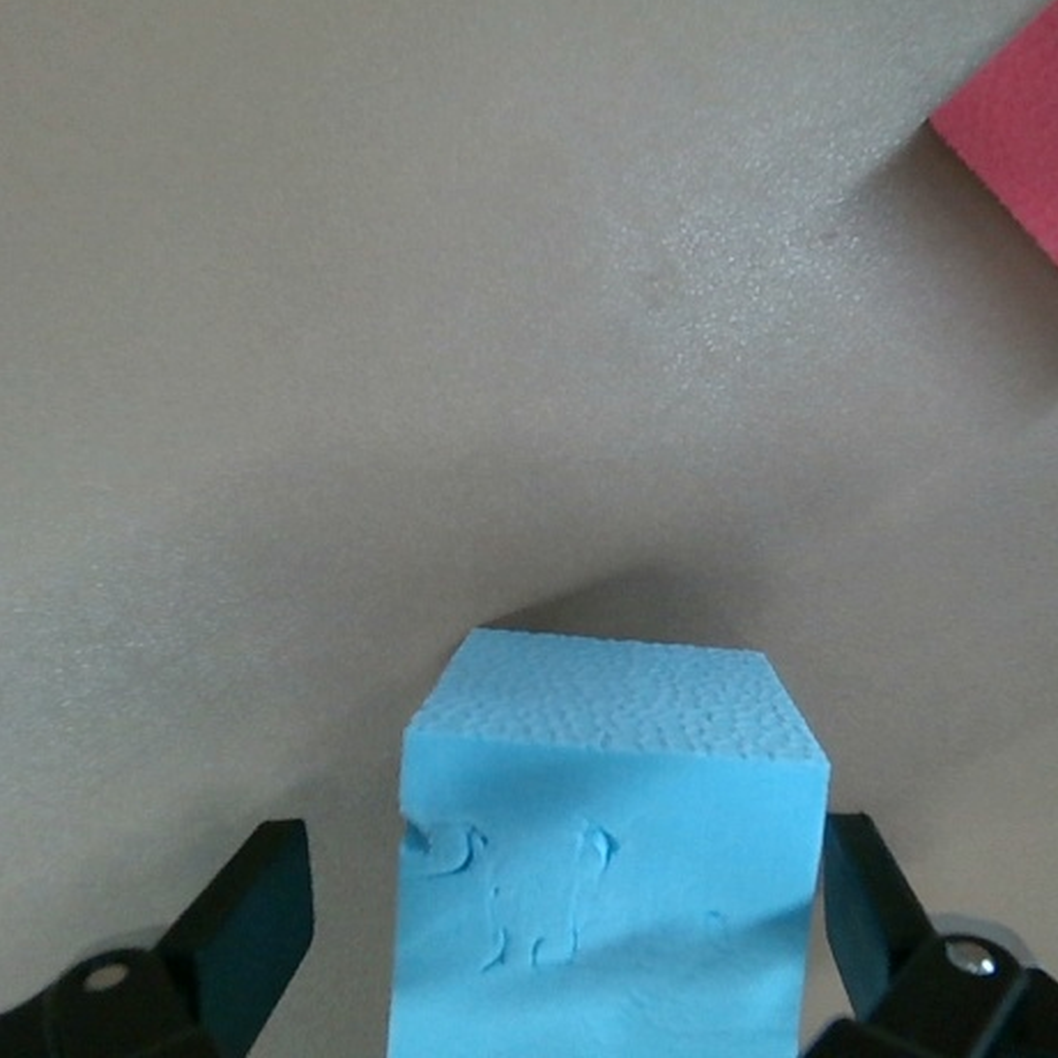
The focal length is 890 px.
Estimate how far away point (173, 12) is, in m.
0.168
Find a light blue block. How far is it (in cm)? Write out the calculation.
Pixel: (612, 799)
Endpoints: (405, 842), (816, 861)
Apparent size = sqrt((816 - 405)^2 + (861 - 842)^2) = 411 px
Physical size: about 5.7 cm
Distance from the camera = focal length * physical size / apparent size = 890 * 5.7 / 411 = 12.3 cm
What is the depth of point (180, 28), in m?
0.168
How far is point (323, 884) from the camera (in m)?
0.185
